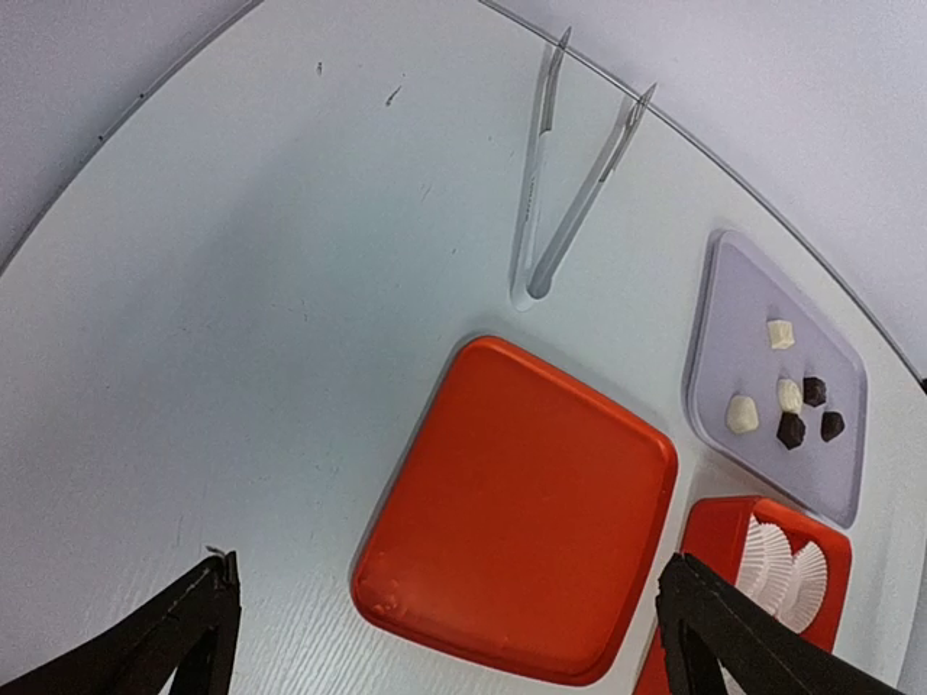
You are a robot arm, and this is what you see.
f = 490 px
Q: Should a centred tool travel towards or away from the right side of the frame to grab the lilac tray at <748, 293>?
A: towards
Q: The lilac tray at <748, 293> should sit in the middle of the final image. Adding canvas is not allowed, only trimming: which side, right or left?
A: left
